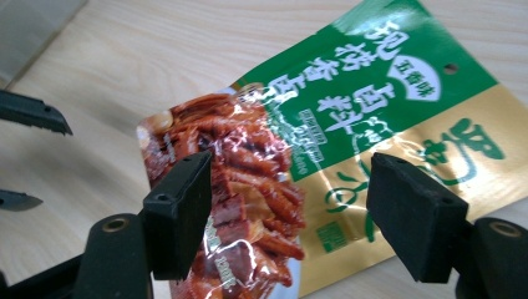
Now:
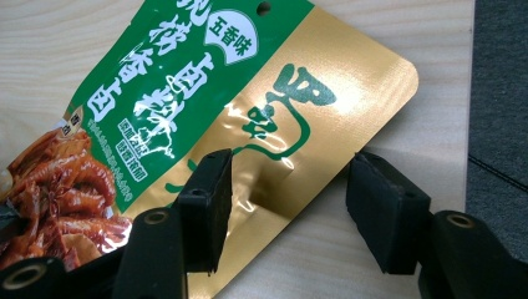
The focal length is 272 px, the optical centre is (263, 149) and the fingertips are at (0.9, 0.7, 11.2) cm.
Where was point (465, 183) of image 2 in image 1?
out of view
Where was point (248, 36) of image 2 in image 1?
[432, 84]
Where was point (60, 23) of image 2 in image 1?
[236, 8]
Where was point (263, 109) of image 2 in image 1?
[437, 143]
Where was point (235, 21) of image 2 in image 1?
[423, 69]
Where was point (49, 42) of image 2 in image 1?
[222, 21]
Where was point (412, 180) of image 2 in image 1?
out of view
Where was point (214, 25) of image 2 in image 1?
[400, 65]
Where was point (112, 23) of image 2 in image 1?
[290, 25]
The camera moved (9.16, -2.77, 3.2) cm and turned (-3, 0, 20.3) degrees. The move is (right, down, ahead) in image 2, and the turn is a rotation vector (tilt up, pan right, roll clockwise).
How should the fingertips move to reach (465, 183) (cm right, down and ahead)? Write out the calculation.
In image 1: out of view, so can't triangulate
Estimated depth: about 9.6 cm
Right of the camera = (x - centre x) * depth / focal length = (465 - 263) * 9.6 / 272 = 7.1 cm
Down from the camera = (y - centre y) * depth / focal length = (183 - 149) * 9.6 / 272 = 1.2 cm
From the fingertips = (right, down, depth) - fingertips = (7.1, 1.2, 9.6) - (0.9, 0.7, 11.2) = (6.2, 0.5, -1.6) cm
Between the fingers? no
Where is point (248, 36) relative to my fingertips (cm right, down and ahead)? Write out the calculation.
In image 1: (432, 84)
Lens distortion: small
With the camera's turn undone = (432, 84) rotated by (3, 0, -20.3) degrees = (399, 13)
Shift in x = 399 - 248 = 151 px
Pixels from centre = 399 - 263 = 136 px
Depth = (focal length * move right - pixels from centre * move ahead) / shift = (272 * 9.16 - 136 * 3.2) / 151 = (2491.52 - 435.2) / 151 = 2056.32 / 151 = 13.6 cm
Right of the camera = (x - centre x) * depth / focal length = (248 - 263) * 13.6 / 272 = -0.8 cm
Down from the camera = (y - centre y) * depth / focal length = (36 - 149) * 13.6 / 272 = -5.6 cm
From the fingertips = (right, down, depth) - fingertips = (-0.8, -5.6, 13.6) - (0.9, 0.7, 11.2) = (-1.7, -6.3, 2.4) cm
Between the fingers? no
